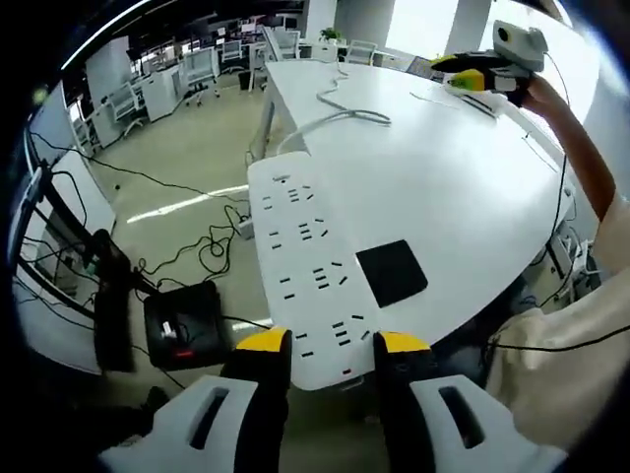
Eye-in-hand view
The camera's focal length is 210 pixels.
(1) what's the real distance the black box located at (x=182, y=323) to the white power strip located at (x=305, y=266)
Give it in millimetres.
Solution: roughly 880 mm
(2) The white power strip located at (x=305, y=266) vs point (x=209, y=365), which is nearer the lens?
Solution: the white power strip located at (x=305, y=266)
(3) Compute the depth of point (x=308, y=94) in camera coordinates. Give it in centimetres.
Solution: roughly 40.4 cm
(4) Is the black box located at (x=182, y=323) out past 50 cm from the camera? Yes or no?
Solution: yes
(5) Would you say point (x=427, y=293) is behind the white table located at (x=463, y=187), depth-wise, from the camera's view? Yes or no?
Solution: no
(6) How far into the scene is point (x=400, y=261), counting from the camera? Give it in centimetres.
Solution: roughly 17.3 cm
